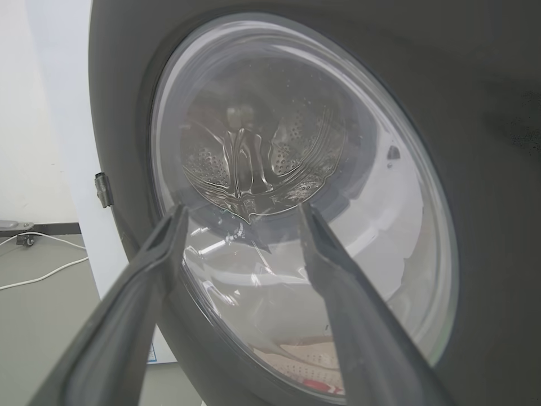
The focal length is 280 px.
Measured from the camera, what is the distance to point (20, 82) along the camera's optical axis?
2.505 ft

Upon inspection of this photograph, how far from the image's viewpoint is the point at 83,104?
1.081ft

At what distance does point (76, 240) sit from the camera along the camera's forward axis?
98.6 cm

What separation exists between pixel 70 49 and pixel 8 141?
833 mm

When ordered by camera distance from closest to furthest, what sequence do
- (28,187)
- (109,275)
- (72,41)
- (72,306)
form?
(72,41)
(109,275)
(72,306)
(28,187)

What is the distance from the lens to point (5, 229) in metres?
0.93

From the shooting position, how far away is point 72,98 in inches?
12.83

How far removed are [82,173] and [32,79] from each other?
2.268 feet

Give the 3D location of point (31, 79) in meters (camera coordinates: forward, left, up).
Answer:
(0.764, 0.734, 0.381)

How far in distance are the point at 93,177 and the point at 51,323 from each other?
574 millimetres

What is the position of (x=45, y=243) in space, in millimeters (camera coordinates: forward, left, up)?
(972, 847, -154)

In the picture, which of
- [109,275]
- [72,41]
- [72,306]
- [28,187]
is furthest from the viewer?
[28,187]

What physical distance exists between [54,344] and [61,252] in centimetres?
41.1

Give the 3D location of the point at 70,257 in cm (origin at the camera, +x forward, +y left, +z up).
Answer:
(91.3, 70.1, -19.2)

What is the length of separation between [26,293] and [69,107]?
75.3cm

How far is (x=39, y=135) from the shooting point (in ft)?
2.77

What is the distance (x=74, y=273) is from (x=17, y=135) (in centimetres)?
50.0

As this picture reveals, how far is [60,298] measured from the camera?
0.76 meters

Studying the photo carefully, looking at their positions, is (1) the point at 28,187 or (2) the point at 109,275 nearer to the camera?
(2) the point at 109,275

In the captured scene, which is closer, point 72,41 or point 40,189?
point 72,41

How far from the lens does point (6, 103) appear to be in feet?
2.57

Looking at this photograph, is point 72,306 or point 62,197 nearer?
point 72,306

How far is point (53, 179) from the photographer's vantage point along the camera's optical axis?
92.1cm
